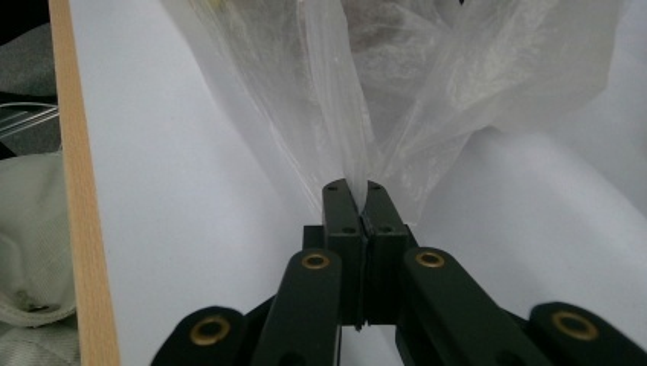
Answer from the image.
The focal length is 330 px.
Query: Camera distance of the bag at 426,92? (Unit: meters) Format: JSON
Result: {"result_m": 0.141}
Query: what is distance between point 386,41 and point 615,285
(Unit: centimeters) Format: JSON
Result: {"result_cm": 13.5}
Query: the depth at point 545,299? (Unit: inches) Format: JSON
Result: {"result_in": 4.3}
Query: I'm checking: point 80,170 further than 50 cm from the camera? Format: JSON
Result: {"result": false}
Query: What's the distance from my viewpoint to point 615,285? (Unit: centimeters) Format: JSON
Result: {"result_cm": 10.9}
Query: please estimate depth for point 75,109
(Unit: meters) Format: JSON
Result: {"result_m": 0.202}
